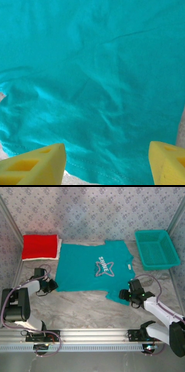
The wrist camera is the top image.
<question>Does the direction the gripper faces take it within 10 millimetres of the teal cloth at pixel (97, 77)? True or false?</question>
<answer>false</answer>
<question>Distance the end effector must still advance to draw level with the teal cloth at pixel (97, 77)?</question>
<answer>0.055 metres</answer>
